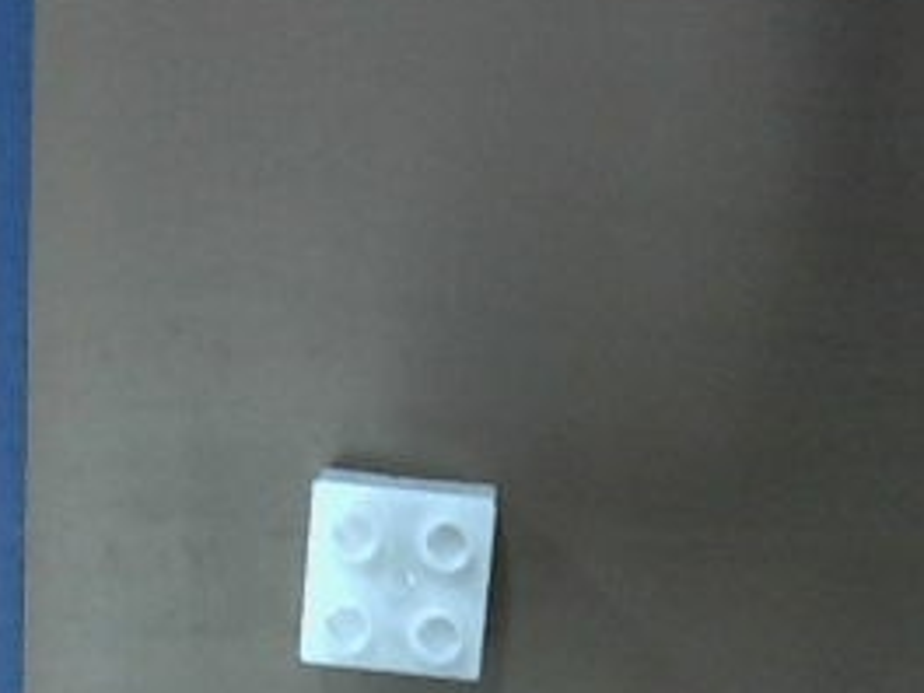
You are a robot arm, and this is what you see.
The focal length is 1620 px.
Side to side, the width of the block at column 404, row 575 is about 0.033 m.
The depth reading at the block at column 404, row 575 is 0.288 m.
